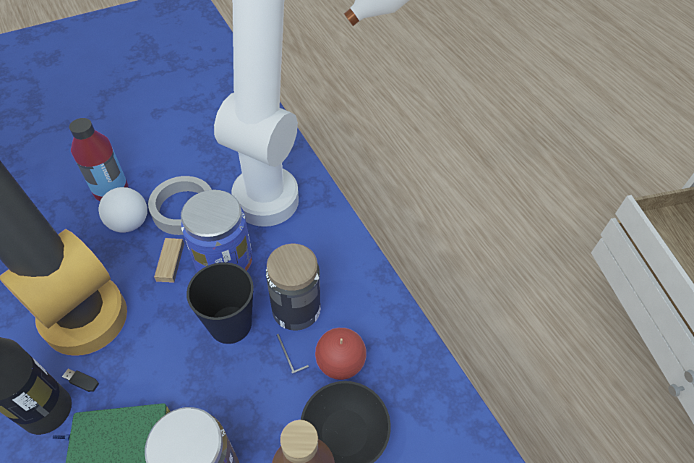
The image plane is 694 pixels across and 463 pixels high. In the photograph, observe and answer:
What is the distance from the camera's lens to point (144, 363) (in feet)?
2.40

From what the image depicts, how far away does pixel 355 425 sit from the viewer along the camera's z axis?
687mm

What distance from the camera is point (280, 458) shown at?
0.51m

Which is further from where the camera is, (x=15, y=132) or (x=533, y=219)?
(x=533, y=219)

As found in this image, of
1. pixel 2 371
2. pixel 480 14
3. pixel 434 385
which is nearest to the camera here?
pixel 2 371

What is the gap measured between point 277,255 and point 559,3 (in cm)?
226.7

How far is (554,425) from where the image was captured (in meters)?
1.37

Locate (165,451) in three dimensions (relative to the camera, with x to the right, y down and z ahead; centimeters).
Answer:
(-17.3, 20.9, 53.8)

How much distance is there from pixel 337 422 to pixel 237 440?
0.12 m

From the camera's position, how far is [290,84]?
208.7 cm

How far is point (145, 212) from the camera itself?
83.6 centimetres

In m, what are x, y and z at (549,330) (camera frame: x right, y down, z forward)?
(0.545, 0.267, 1.518)

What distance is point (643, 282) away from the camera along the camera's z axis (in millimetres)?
1341

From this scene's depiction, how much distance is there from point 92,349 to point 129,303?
0.08 meters

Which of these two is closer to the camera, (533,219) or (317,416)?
(317,416)

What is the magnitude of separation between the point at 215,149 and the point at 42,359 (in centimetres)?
41.8

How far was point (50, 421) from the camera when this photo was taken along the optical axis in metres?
0.66
